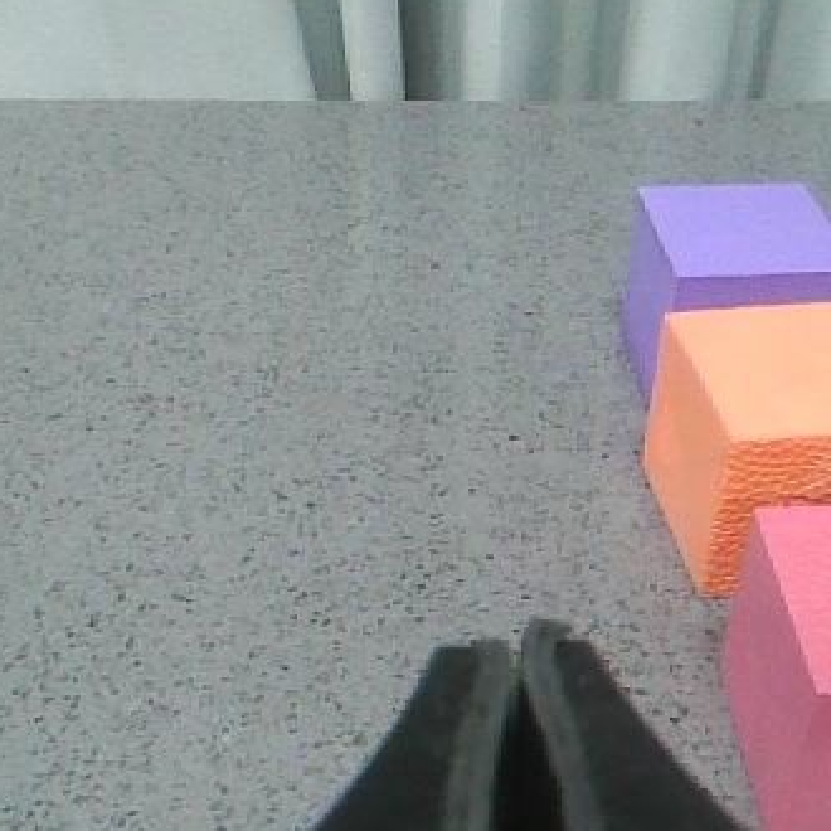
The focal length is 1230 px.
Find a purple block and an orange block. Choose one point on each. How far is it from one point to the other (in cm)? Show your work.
Purple block: pixel (729, 243), depth ≈ 40.5 cm
Orange block: pixel (786, 404), depth ≈ 33.5 cm
Gap across the image ≈ 5.5 cm
Depth gap = 40.5 − 33.5 = 7.0 cm
Total distance = √(gap across the image² + depth gap²) = √(5.5² + 7.0²) = 8.9 cm
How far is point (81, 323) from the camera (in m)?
0.46
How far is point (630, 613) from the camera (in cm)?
35.3
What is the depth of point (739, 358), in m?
0.35
